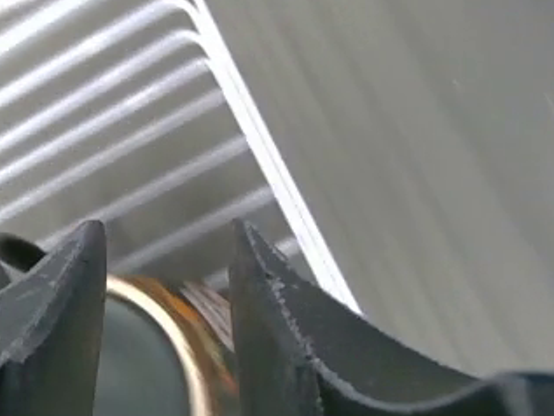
How far is the surface at (7,357) to the surface at (107,21) in inches? Digits only.
Answer: 14.1
How far is the surface at (25,180) to the surface at (423,264) in inches? Digits only.
Answer: 9.2
How far is the surface at (450,163) to the surface at (516,128) in inches? Digits only.
Answer: 1.4
quick check: the surface at (516,128) or the surface at (7,357) closer to cam?
Answer: surface at (7,357)
From the camera, how far is the surface at (16,409) in inches? Digits only.
Answer: 2.6
Find the distance between the surface at (423,264) and the camera. (in inches) Digits only.
Answer: 14.1
Say the depth of the surface at (450,163). (in inches) Digits only.
Answer: 14.1
